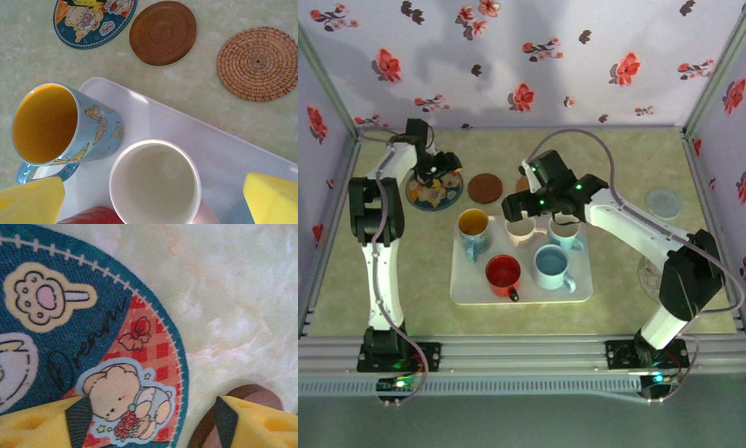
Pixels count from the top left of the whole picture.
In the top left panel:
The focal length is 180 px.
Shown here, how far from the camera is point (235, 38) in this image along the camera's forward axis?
262 mm

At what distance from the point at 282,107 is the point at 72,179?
12.62 inches

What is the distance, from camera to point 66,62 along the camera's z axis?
340 mm

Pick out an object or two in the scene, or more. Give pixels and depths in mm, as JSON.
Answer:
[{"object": "woven coaster", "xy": [257, 63], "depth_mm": 247}, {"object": "white cup", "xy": [154, 182], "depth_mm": 235}]

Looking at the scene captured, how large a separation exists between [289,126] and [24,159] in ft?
1.002

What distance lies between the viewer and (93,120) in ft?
0.635

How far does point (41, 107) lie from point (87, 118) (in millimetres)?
69

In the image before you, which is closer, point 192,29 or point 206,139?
point 206,139

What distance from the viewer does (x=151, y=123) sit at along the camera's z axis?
0.271m

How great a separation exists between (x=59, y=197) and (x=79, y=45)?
0.311 metres

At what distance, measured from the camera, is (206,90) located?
0.861ft

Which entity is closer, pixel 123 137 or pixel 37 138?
pixel 37 138

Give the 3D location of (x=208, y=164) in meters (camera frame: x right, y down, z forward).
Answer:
(0.077, 0.069, 0.240)

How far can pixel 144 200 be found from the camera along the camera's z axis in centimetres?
19.2

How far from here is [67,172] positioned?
0.845 feet

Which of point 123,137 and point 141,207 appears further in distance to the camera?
point 123,137

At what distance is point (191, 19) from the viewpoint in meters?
0.279

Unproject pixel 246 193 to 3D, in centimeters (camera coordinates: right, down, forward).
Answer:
(4.9, 4.2, 9.2)
